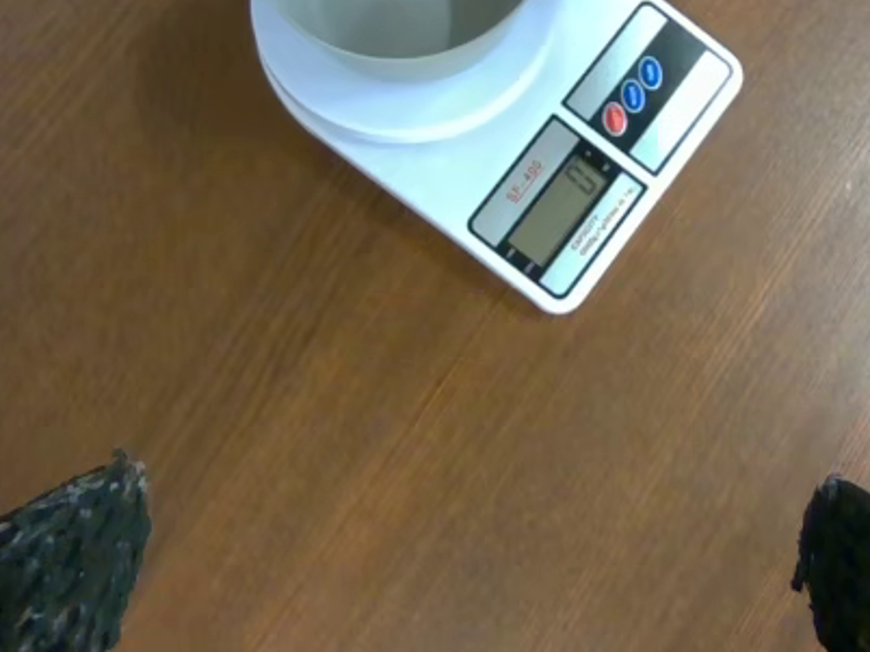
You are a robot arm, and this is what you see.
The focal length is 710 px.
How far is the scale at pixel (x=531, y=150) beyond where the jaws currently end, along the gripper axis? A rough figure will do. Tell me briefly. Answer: About 24 cm along the axis.
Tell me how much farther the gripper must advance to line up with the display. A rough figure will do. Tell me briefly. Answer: 22 cm forward.
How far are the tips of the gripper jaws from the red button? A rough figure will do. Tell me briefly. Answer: That's about 26 cm.
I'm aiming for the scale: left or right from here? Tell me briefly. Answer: Right, no doubt.
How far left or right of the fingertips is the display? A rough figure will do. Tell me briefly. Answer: Roughly 3 cm to the right.
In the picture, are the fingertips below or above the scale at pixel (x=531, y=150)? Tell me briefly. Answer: In the picture, the fingertips are below the scale at pixel (x=531, y=150).
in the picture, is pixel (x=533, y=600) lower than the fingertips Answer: Yes.
